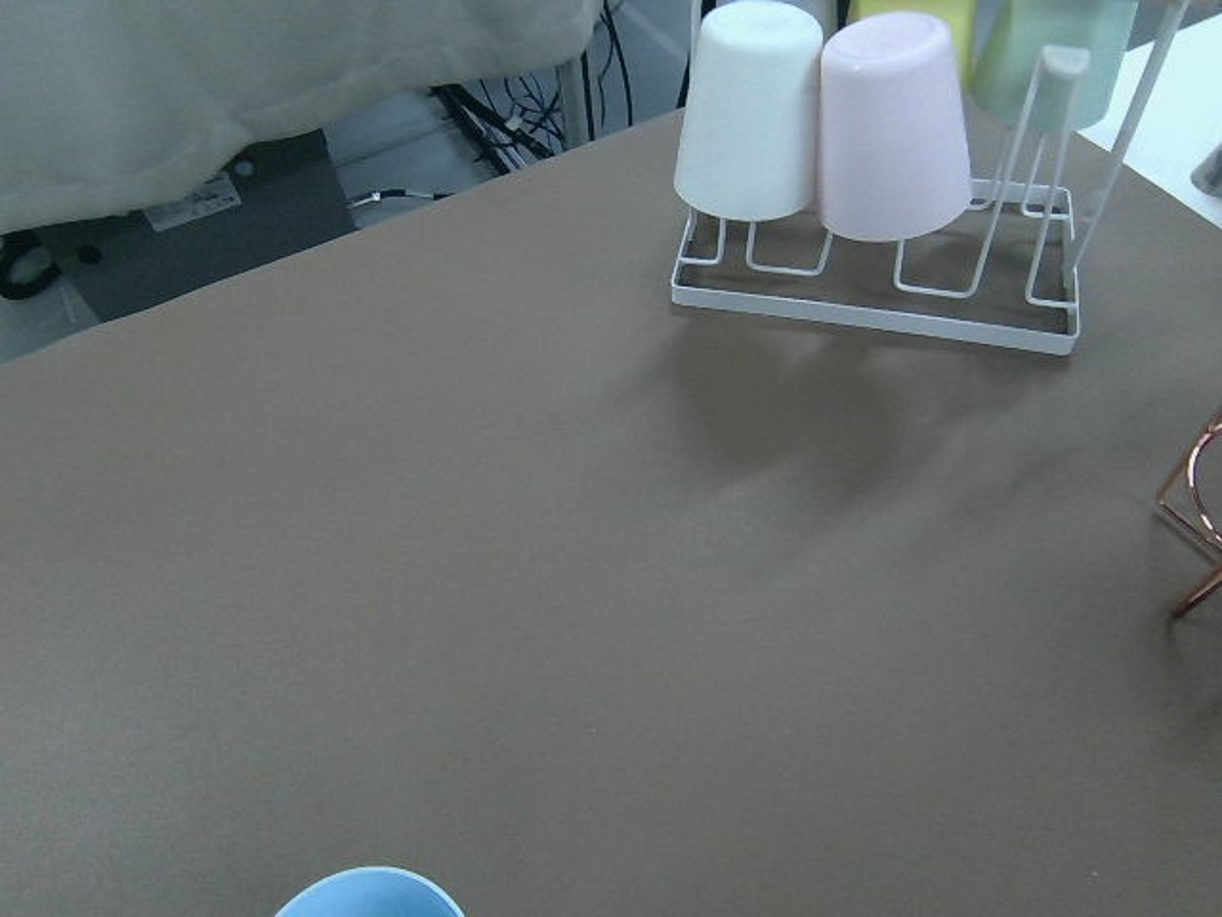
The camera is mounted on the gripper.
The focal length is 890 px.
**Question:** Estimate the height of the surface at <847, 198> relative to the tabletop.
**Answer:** 98 millimeters

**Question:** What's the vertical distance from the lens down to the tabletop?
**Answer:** 375 millimeters

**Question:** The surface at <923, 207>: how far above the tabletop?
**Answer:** 98 millimeters

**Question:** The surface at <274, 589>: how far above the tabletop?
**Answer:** 0 millimeters

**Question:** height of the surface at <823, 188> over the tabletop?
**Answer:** 95 millimeters

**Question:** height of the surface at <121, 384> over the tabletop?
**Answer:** 0 millimeters

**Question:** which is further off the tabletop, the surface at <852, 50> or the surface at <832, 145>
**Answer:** the surface at <852, 50>

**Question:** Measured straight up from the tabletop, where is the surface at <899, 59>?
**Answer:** 160 millimeters

